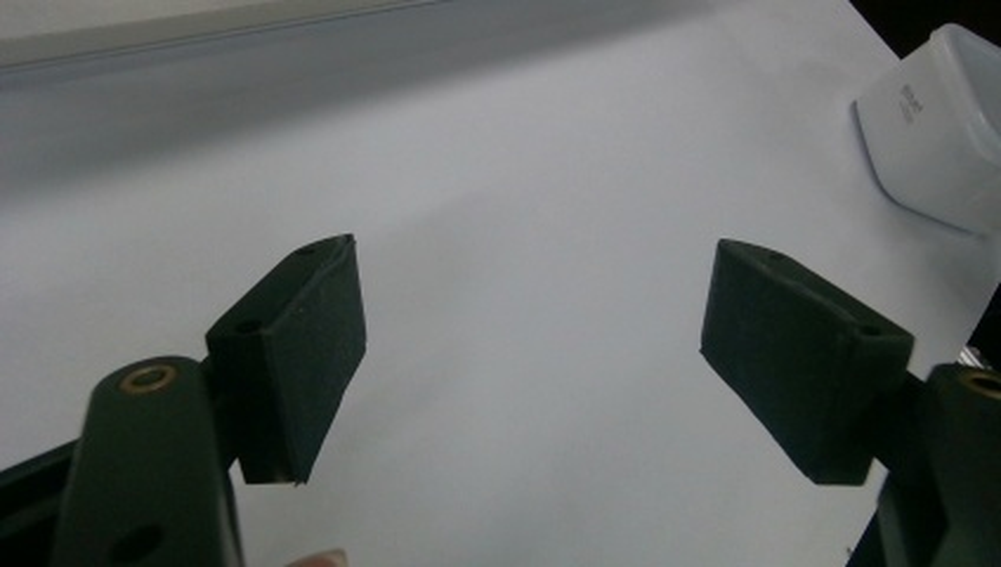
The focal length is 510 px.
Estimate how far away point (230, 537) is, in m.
0.050
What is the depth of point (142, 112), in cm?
17.2
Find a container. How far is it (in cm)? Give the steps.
Position in the image: (933, 131)
Edges: (926, 43), (926, 216)
Size in the image = 216 - 43 = 173 px
Real size ≈ 11.2 cm
Distance = focal length * real size / size in the image = 510 * 11.2 / 173 = 33.0 cm
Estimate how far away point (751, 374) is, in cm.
9.3
